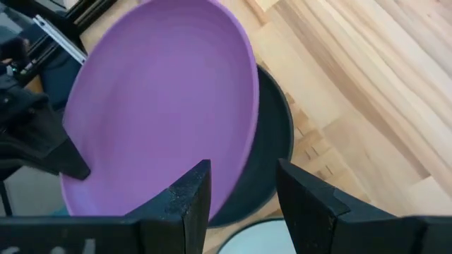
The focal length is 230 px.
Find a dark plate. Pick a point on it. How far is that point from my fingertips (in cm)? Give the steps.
Where the fingertips would meet: pixel (247, 168), depth: about 10.9 cm
Dark plate: pixel (255, 190), depth: about 23.7 cm
Forward = object depth - fingertip depth = 23.7 - 10.9 = 12.8 cm
Right of the fingertips: about 2.1 cm
Down from the fingertips: about 4.5 cm
Distance = sqrt(forward^2 + right^2 + down^2) = sqrt(12.8^2 + 2.1^2 + 4.5^2) = 13.7 cm
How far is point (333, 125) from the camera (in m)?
0.416
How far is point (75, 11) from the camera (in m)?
0.636
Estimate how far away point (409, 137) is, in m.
0.378
